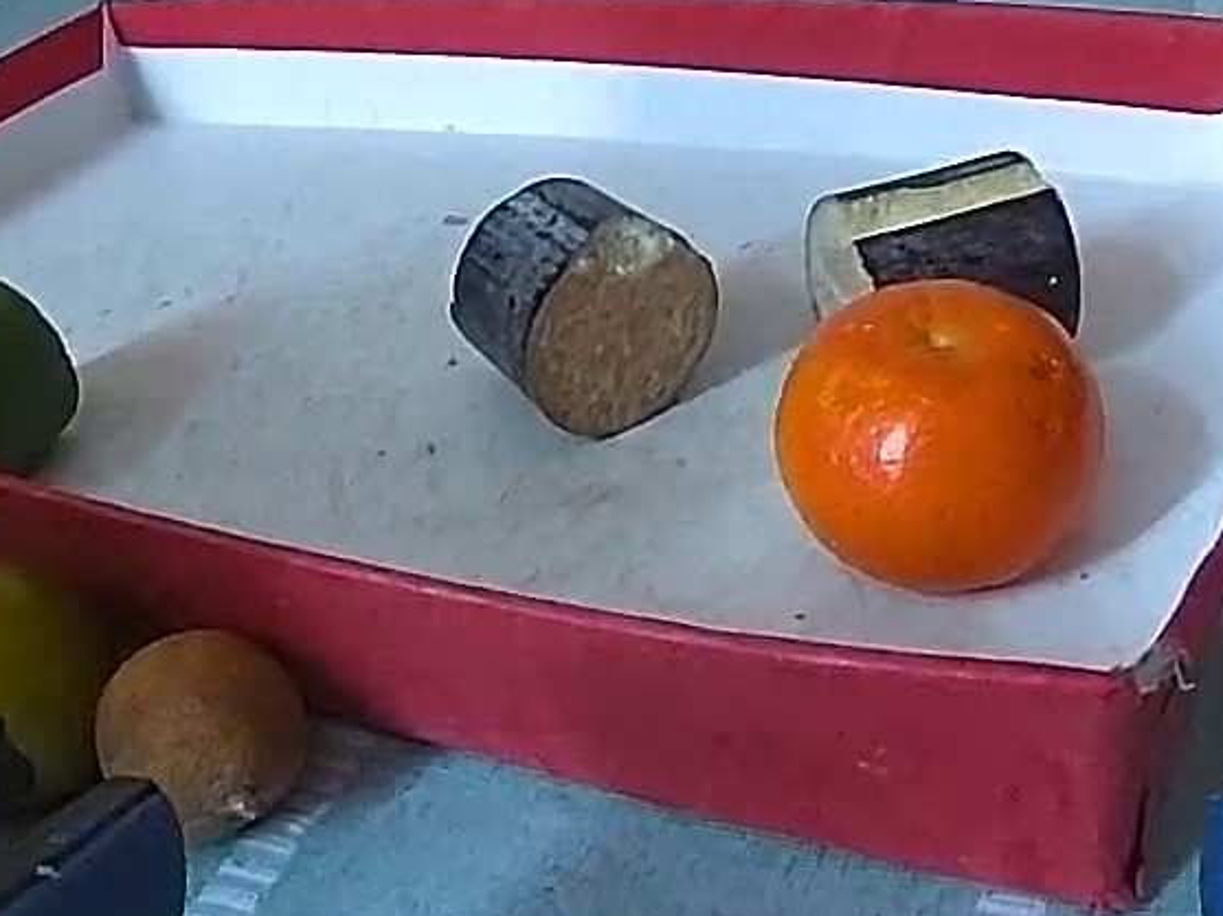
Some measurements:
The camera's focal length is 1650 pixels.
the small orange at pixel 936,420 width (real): 4.4 cm
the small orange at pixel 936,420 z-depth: 20.7 cm
